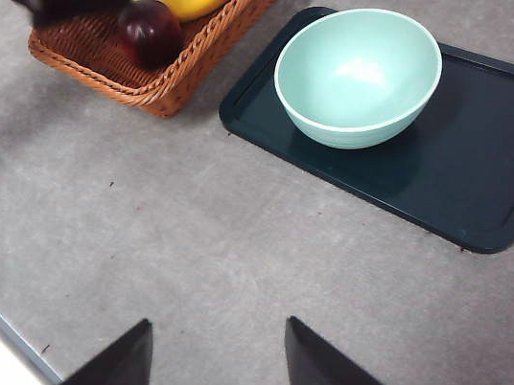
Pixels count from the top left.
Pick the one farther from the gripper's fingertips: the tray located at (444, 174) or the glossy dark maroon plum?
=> glossy dark maroon plum
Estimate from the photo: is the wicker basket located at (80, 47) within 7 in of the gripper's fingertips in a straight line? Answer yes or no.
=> No
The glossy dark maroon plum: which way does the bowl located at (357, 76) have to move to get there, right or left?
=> left
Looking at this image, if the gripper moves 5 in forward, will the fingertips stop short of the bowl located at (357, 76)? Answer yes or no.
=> Yes
